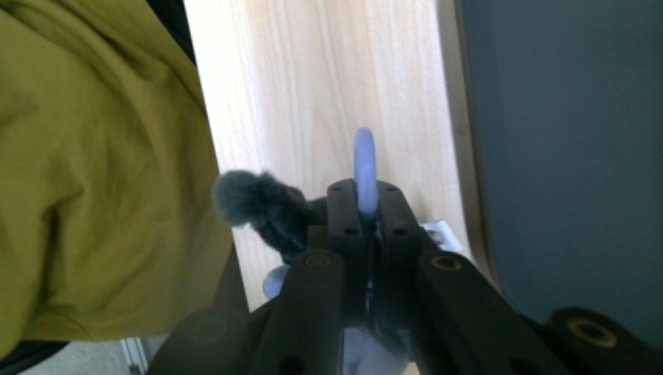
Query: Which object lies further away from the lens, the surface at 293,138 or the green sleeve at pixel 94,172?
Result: green sleeve at pixel 94,172
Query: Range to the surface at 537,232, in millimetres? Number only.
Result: 185
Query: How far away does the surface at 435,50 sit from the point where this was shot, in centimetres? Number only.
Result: 18.0
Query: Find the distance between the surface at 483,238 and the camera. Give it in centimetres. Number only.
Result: 19.4
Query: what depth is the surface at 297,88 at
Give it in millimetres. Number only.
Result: 200
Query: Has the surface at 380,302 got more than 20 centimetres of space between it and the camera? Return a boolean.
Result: false
